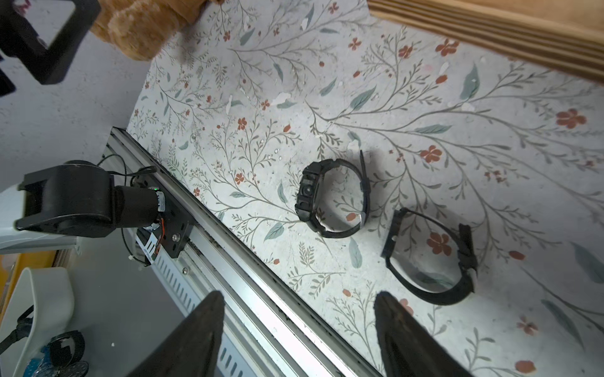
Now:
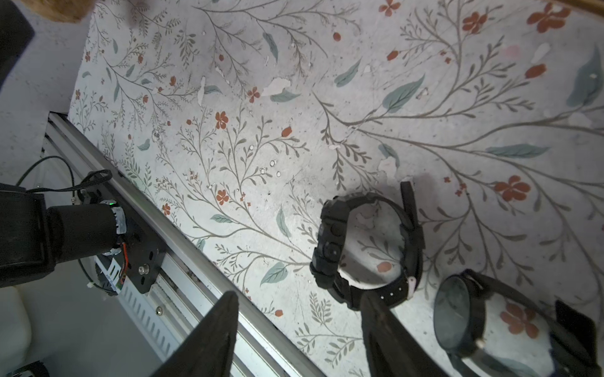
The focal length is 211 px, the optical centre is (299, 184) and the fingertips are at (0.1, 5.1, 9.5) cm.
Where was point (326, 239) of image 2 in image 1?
[303, 183]
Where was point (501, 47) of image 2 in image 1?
[421, 65]
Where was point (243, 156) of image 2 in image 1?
[256, 148]
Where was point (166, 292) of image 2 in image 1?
[191, 257]
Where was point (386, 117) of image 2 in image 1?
[352, 113]
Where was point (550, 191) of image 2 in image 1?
[453, 153]
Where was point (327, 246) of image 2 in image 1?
[303, 187]
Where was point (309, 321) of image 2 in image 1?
[298, 265]
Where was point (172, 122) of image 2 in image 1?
[206, 128]
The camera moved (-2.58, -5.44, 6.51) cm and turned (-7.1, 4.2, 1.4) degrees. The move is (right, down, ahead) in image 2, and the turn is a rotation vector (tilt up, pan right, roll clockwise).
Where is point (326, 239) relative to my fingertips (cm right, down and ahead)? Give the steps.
Match in image 1: (303, 183)
Lens distortion: small
With the camera's turn undone = (303, 183) rotated by (7.1, -4.2, -1.4) degrees = (287, 157)
Shift in y = 157 - 239 = -82 px
Pixels from centre = 157 - 184 = -27 px
Depth = (focal length · move down - pixels from centre · move ahead) / shift = (211 · (-5.44) - (-27) · 6.51) / (-82) = (-1147.84 - (-175.77)) / (-82) = -972.07 / (-82) = 11.9 cm
Right of the camera ≈ 1.5 cm
Down from the camera ≈ 2.9 cm
Offset = (right, down, depth) - fingertips = (1.5, 2.9, 11.9) - (0.1, 5.1, 9.5) = (1.4, -2.2, 2.4) cm
Between the fingers? no
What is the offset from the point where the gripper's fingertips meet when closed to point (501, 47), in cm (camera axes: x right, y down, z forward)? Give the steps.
Match in image 1: (421, 65)
Lens distortion: small
With the camera's turn undone = (421, 65) rotated by (7.1, -4.2, -1.4) degrees = (407, 31)
Shift in x = 407 - 501 = -94 px
Pixels from centre = 407 - 299 = 108 px
Depth = (focal length · move right - pixels from centre · move ahead) / shift = (211 · (-2.58) - 108 · 6.51) / (-94) = (-544.38 - 703.08) / (-94) = -1247.46 / (-94) = 13.3 cm
Right of the camera ≈ 12.8 cm
Down from the camera ≈ -8.1 cm
Offset = (right, down, depth) - fingertips = (12.8, -8.1, 13.3) - (0.1, 5.1, 9.5) = (12.7, -13.2, 3.8) cm
Between the fingers? no
